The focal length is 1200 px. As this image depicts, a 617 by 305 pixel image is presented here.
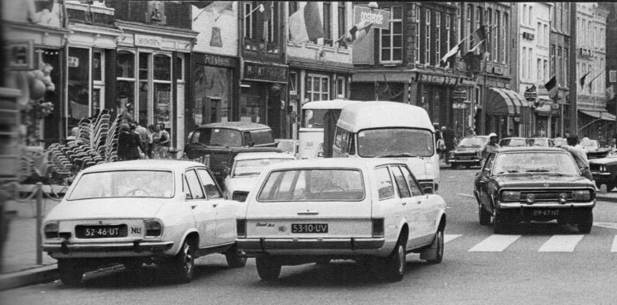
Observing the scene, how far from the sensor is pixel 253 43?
45031 millimetres

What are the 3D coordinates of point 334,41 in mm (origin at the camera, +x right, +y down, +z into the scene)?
(1132, -4894, 52781)

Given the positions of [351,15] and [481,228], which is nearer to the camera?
[481,228]

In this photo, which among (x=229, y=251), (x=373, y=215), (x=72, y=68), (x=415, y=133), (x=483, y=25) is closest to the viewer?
(x=373, y=215)

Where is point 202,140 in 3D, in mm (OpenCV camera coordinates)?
(-2901, -340, 32750)

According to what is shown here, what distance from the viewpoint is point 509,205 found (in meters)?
19.3

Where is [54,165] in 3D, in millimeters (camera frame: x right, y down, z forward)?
(-5225, 272, 24594)

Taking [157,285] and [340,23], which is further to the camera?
[340,23]

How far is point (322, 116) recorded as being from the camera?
40312mm

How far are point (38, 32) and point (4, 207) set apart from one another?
3.38 ft

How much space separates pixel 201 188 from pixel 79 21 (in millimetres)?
19529

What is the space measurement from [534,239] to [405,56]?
44.4 metres

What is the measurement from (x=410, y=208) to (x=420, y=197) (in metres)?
0.91

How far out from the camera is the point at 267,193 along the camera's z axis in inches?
504

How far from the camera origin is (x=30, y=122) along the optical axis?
298 cm

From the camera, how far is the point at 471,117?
72.6m

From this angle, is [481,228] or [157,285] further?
[481,228]

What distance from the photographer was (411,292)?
11898mm

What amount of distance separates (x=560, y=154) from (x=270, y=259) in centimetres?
924

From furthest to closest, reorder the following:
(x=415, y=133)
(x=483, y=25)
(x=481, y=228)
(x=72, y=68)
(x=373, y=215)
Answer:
(x=483, y=25)
(x=72, y=68)
(x=415, y=133)
(x=481, y=228)
(x=373, y=215)

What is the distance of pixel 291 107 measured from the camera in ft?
160

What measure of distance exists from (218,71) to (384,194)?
29940 millimetres

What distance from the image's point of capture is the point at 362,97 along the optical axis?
2501 inches
